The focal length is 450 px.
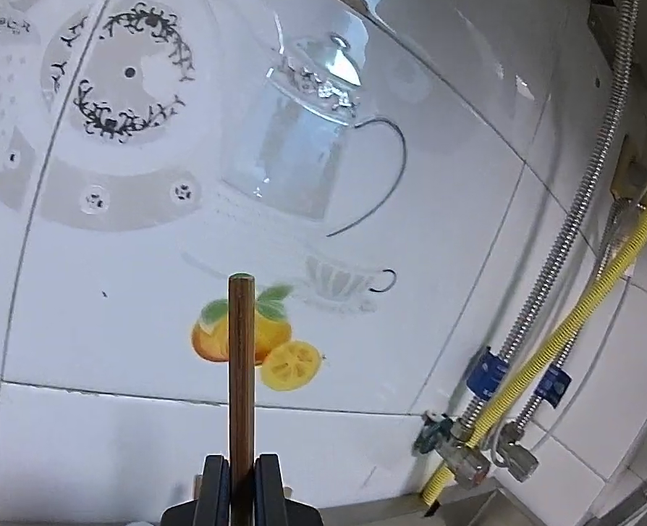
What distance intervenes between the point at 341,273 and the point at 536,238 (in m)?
0.242

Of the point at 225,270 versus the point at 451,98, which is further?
the point at 451,98

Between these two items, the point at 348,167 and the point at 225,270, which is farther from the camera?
the point at 348,167

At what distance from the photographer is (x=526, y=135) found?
348 mm

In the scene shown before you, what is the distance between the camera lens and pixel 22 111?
0.150 m

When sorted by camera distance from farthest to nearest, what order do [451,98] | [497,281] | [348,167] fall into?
[497,281] → [451,98] → [348,167]

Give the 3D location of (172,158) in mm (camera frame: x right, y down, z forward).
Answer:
(-68, -51, 197)

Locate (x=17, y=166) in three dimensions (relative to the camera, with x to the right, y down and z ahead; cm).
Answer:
(-12.7, -4.8, 15.6)

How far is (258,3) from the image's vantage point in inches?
7.61

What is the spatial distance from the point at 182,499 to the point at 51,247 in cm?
20.2

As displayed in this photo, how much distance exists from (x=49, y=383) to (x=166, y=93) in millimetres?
157

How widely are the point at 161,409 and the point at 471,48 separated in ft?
1.045

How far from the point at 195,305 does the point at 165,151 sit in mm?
84

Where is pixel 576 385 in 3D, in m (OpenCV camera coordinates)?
(0.358, 0.147, 0.532)

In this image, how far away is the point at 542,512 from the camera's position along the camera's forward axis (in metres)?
0.523

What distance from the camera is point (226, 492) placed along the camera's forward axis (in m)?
0.097

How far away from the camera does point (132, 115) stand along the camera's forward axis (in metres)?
0.180

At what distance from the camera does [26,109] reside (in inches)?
5.92

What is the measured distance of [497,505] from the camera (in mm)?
558

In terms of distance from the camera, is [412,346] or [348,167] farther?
[412,346]

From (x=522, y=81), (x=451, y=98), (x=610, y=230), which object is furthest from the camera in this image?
(x=610, y=230)

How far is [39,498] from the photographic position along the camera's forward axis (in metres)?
0.205

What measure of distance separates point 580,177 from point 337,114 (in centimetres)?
33.6
